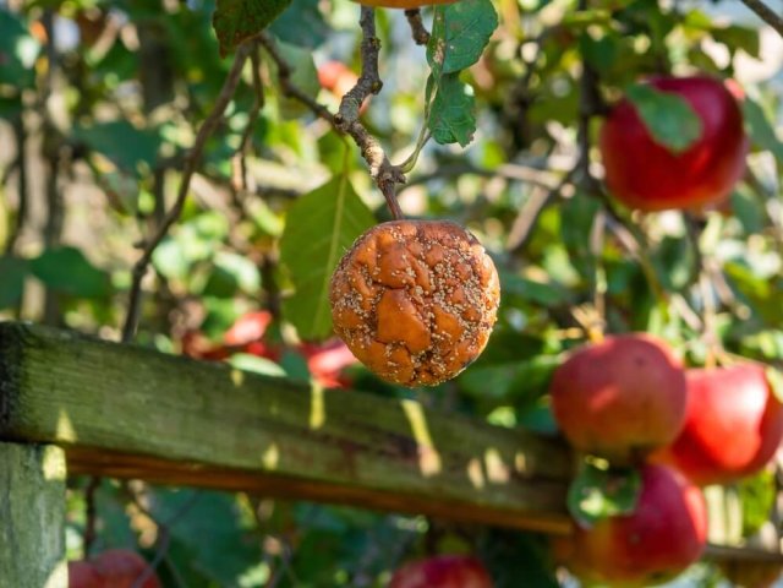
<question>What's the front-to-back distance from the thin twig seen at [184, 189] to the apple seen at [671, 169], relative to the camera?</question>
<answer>~260 millimetres</answer>
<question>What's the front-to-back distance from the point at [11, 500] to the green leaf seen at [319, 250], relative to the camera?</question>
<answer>~135 millimetres</answer>
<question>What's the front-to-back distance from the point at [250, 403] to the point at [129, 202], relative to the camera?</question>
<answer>~276 millimetres</answer>
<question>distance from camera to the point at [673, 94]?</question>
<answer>~1117 millimetres</answer>
